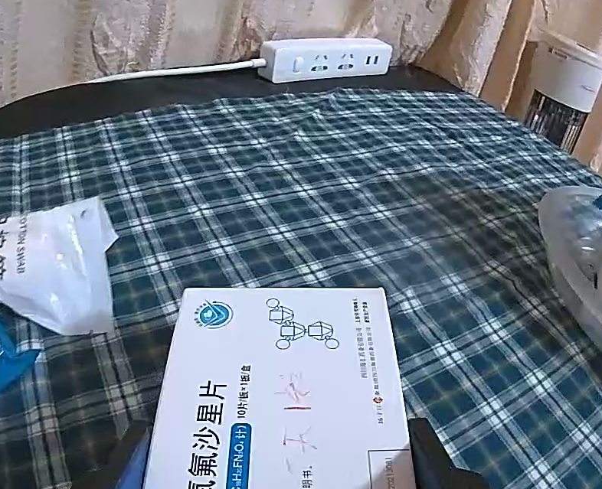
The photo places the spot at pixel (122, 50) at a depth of 44 cm.
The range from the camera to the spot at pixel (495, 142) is 47 cm.
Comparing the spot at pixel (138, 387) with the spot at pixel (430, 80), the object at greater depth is the spot at pixel (430, 80).
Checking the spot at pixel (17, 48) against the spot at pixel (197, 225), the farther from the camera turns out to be the spot at pixel (17, 48).
